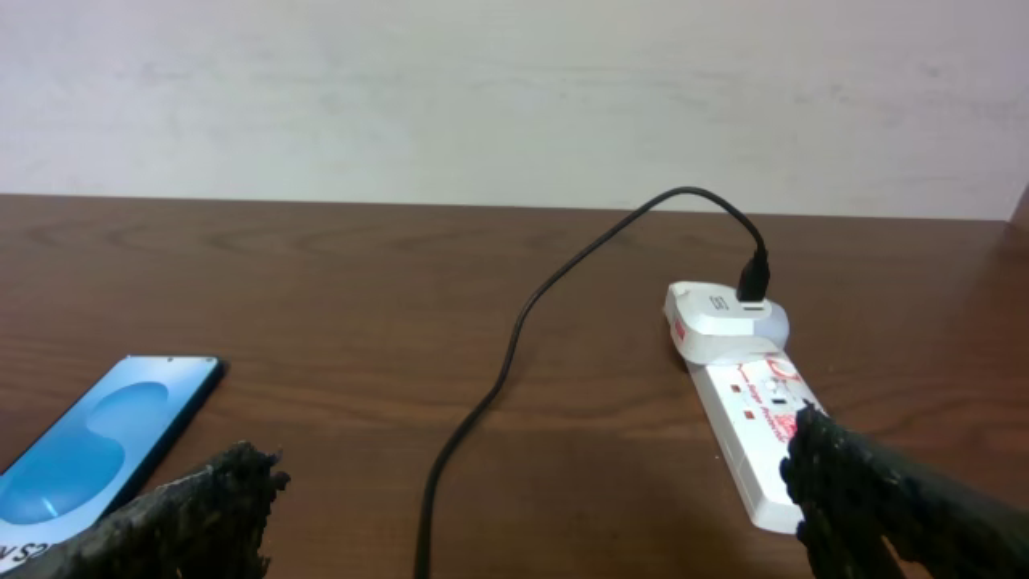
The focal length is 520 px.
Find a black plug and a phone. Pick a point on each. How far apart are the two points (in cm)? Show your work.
Black plug: pixel (756, 274), depth: about 33.6 cm
Phone: pixel (84, 468), depth: about 28.0 cm
Difference in the image plane: about 40.4 cm
Depth difference = 33.6 - 28.0 = 5.6 cm
Total distance = sqrt(difference in the image plane^2 + depth difference^2) = sqrt(40.4^2 + 5.6^2) = 40.8 cm
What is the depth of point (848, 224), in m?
0.587
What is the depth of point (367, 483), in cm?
28.7
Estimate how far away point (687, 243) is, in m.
0.545
